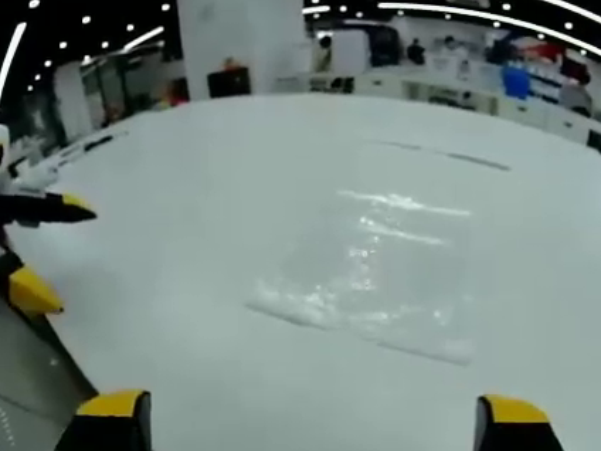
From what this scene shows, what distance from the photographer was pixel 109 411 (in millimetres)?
69

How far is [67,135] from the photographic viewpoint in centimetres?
360.5

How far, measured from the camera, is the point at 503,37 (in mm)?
3256

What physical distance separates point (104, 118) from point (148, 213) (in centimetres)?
508.8

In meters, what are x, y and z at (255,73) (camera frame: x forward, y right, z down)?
(2.445, -0.406, -1.384)

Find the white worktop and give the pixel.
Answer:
(563,359)

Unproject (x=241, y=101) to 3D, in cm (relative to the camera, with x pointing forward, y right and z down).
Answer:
(124.8, -26.4, -55.9)

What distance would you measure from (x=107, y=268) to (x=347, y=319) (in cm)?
26.4

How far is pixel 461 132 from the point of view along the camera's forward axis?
648 mm

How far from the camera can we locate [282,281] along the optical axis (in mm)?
250

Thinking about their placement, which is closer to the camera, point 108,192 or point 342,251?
point 342,251

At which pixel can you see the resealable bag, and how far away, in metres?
[373,280], 0.242 metres

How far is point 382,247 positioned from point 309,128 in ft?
1.586

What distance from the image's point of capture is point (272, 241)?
30.0cm

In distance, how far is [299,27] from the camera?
8.961 ft

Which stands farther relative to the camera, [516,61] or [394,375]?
[516,61]

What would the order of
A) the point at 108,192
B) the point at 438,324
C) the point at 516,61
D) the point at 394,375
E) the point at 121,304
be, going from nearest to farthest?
the point at 394,375
the point at 438,324
the point at 121,304
the point at 108,192
the point at 516,61

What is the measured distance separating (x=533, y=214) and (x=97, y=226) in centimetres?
61.9

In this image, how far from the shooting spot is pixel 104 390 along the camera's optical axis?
159 mm
